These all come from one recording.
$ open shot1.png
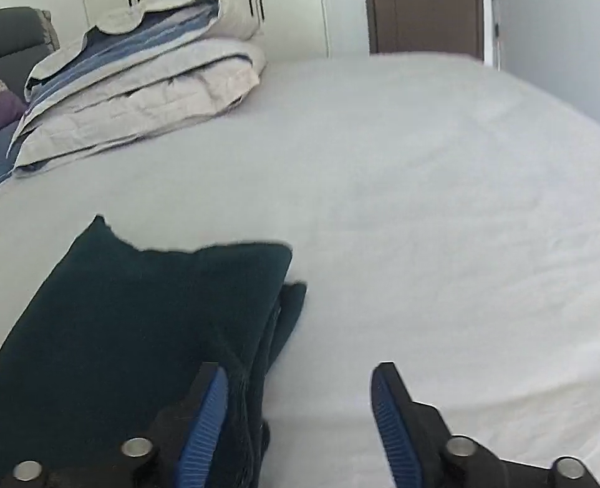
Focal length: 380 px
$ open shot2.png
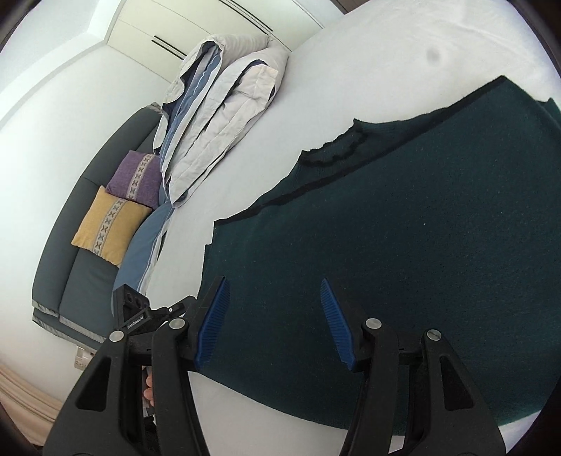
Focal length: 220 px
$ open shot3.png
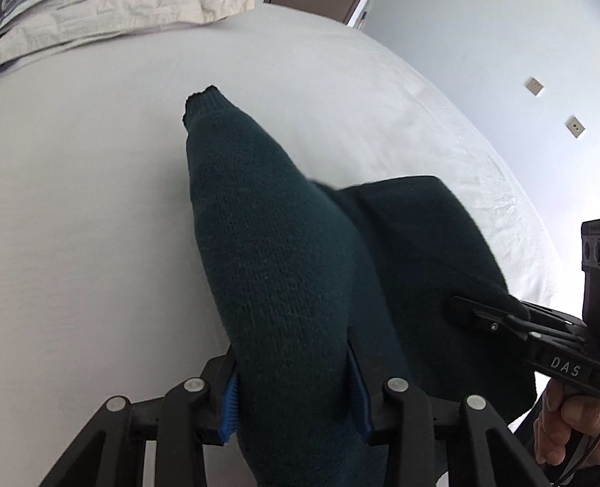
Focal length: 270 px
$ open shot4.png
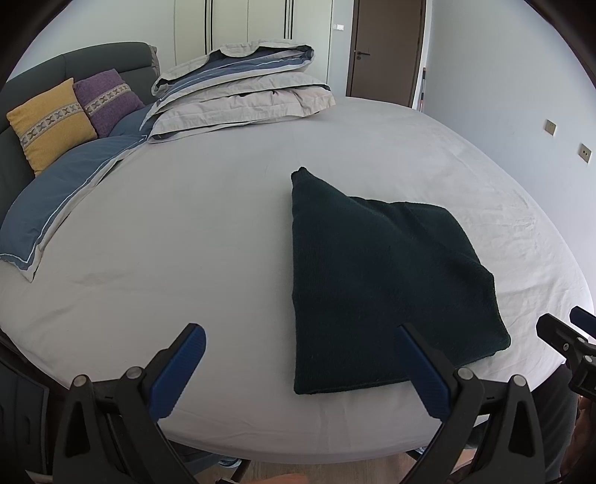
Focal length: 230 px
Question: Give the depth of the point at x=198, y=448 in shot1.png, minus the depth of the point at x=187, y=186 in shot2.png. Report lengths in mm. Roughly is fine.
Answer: -700 millimeters

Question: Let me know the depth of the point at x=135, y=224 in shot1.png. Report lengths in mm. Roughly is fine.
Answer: 496 millimeters

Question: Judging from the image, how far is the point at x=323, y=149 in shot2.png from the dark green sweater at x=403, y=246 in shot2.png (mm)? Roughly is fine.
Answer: 172 millimeters

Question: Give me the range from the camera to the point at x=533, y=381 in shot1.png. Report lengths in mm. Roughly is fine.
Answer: 227 millimeters

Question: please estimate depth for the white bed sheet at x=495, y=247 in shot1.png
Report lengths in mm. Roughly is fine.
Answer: 359 millimeters

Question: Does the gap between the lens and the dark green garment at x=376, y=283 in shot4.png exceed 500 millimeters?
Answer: No

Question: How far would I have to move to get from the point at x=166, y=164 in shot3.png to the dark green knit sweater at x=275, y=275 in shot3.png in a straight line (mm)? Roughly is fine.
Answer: 185 millimeters

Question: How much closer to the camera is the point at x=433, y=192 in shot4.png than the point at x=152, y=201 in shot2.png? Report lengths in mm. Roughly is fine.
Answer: 745 millimeters

